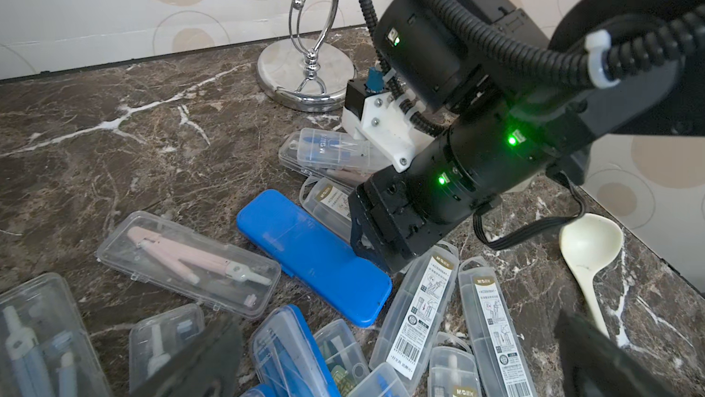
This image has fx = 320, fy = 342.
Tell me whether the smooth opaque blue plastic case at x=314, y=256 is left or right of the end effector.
Left
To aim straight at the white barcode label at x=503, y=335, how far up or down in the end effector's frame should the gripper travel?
Down by 18.8 cm
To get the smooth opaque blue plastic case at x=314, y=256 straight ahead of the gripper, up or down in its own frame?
Down
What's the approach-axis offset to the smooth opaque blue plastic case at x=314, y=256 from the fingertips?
Approximately 15.9 cm
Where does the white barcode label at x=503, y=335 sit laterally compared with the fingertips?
Right by 9.9 cm
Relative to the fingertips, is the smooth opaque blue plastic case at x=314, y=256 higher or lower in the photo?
Higher
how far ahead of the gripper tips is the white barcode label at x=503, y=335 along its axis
Approximately 13.0 cm
